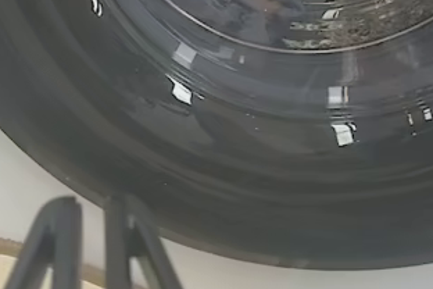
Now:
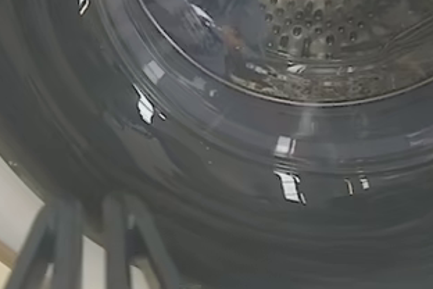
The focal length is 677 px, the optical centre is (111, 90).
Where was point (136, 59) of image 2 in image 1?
[164, 49]
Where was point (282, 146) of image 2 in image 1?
[334, 97]
